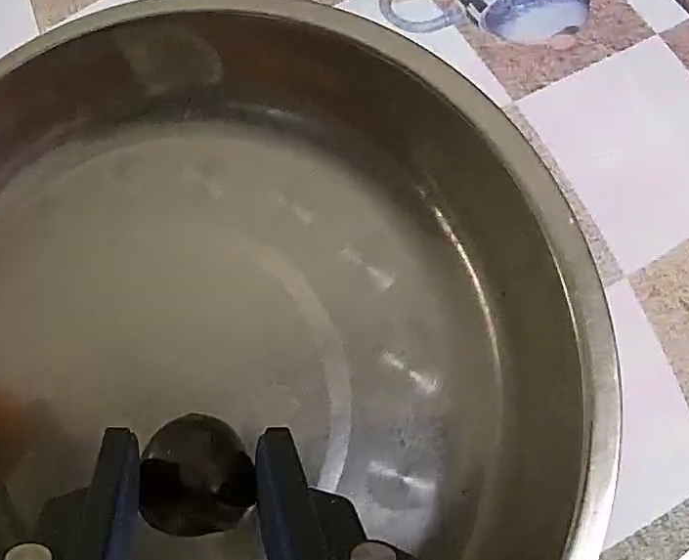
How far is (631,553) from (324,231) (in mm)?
125

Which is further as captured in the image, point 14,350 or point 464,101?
point 14,350

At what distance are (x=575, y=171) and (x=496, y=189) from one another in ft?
0.15

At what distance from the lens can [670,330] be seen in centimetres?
15.2

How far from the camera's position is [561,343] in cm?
12.7

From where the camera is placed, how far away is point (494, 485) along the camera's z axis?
0.14 metres

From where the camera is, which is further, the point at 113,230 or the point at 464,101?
the point at 113,230

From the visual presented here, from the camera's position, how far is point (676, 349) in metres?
0.15

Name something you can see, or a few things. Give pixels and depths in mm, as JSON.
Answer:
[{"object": "small dark round fruit", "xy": [198, 467], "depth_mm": 117}]

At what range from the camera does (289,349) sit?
16.1cm

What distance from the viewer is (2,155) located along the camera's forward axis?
175mm

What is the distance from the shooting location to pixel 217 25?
0.16 meters

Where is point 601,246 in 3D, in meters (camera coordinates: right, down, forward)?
(0.074, -0.009, 0.161)

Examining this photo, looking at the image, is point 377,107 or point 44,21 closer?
point 377,107

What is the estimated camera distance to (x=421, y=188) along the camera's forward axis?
6.32 inches

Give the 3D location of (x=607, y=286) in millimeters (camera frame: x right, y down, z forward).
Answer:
(75, 2, 157)

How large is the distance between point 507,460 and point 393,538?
3.5cm

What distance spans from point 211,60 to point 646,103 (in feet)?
0.46
